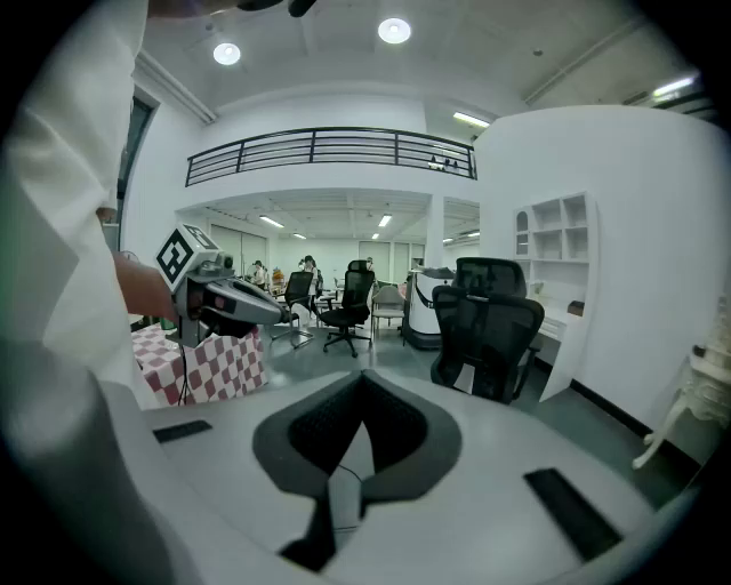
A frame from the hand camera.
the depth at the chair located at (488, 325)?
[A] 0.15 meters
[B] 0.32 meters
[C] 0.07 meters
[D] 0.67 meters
D
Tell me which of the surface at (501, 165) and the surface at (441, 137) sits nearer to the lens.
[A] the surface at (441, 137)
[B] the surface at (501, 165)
B
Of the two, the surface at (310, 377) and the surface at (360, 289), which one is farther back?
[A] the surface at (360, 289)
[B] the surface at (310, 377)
A
